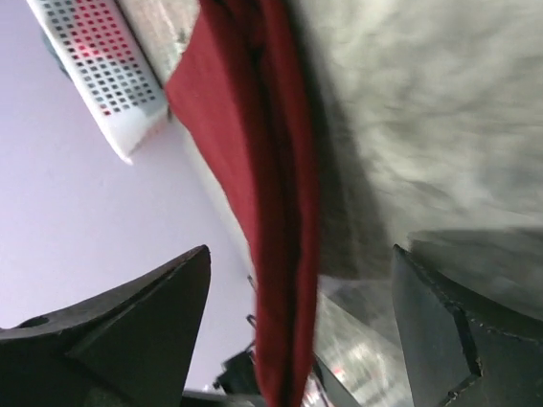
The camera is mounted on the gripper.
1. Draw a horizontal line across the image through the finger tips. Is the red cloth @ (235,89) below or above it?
Above.
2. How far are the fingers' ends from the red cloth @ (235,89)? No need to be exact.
7 cm.
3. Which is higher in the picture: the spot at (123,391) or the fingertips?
The fingertips.
